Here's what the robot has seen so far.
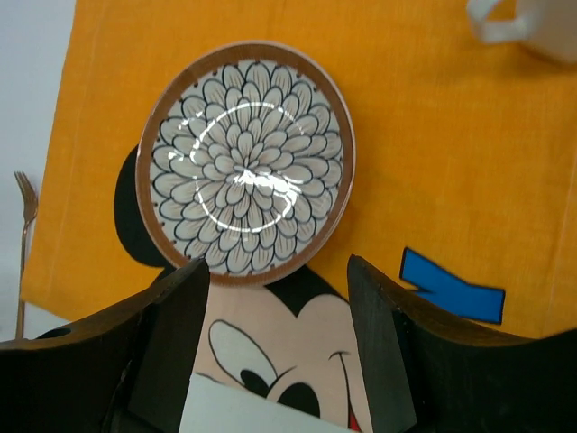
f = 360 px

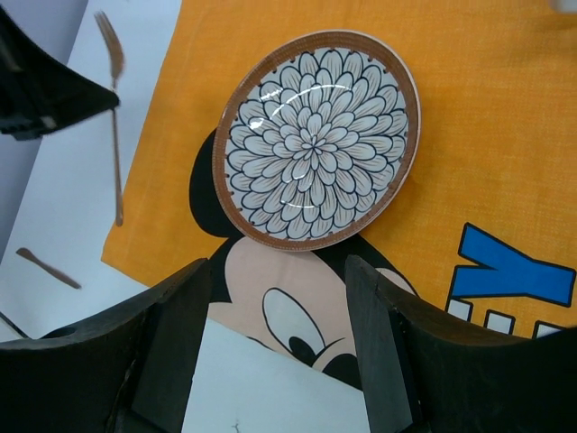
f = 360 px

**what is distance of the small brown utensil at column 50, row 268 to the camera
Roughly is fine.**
roughly 0.54 m

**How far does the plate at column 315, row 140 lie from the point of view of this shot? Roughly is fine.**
roughly 0.34 m

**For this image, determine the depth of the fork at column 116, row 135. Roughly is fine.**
roughly 0.52 m

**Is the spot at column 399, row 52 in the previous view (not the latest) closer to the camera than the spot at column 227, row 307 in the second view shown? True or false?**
true

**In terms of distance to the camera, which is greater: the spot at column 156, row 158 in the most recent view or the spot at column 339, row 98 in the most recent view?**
the spot at column 156, row 158 in the most recent view

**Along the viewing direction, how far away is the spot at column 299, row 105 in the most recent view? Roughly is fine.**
roughly 0.36 m

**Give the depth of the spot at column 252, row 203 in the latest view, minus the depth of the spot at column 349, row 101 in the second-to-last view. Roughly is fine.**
0.06 m

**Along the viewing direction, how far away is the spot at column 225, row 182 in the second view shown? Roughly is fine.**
roughly 0.36 m

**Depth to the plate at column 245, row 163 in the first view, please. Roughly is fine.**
roughly 0.32 m

